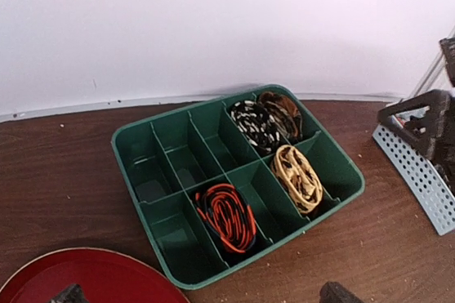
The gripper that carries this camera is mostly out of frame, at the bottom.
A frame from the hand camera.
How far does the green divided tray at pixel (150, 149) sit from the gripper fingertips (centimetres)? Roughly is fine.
36 centimetres
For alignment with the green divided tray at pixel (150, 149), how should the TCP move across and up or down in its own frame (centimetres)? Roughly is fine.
9 centimetres to the left; 8 centimetres down
